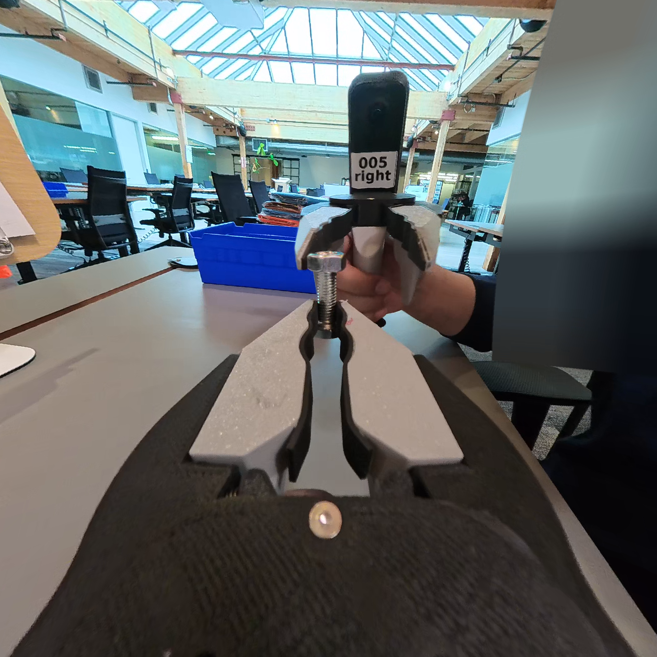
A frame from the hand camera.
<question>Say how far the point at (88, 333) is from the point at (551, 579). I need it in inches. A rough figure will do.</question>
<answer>19 inches.</answer>
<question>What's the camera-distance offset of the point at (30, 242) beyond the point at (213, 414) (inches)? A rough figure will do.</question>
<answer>8 inches.</answer>
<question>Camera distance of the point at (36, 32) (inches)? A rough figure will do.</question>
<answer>173 inches.</answer>
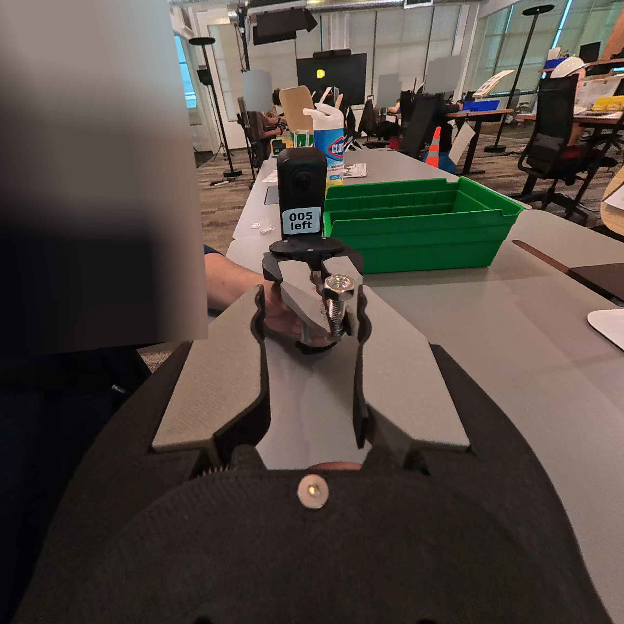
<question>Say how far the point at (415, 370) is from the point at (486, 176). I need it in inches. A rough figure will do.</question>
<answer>191 inches.</answer>
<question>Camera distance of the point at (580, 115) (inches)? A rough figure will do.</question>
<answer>82 inches.</answer>
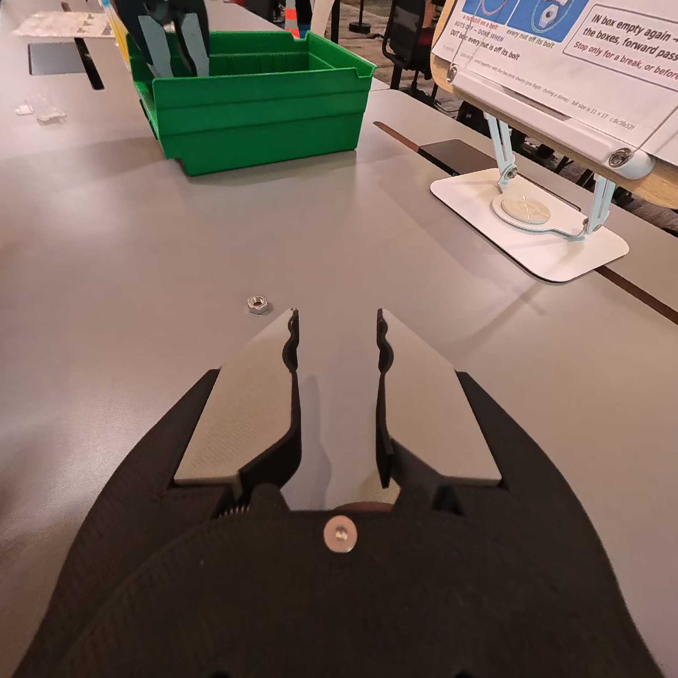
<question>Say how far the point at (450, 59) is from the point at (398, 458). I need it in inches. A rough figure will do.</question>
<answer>16 inches.</answer>
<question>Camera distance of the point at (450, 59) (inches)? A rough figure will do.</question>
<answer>12 inches.</answer>
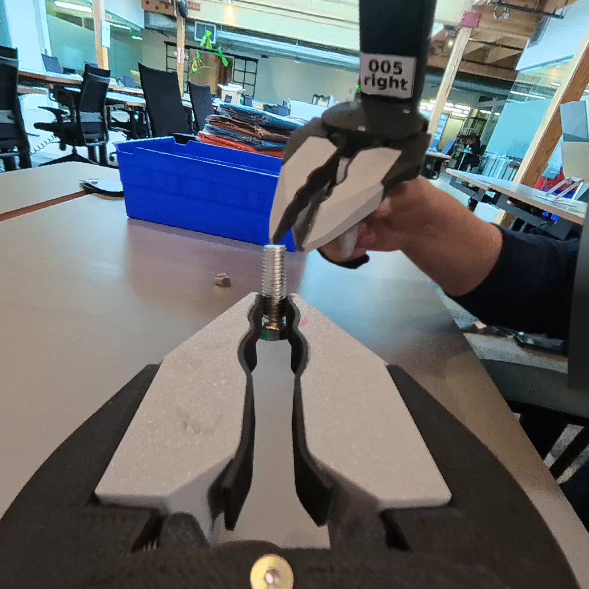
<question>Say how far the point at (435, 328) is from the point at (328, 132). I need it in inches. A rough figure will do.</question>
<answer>10 inches.</answer>
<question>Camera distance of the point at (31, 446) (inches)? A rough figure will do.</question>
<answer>7 inches.</answer>
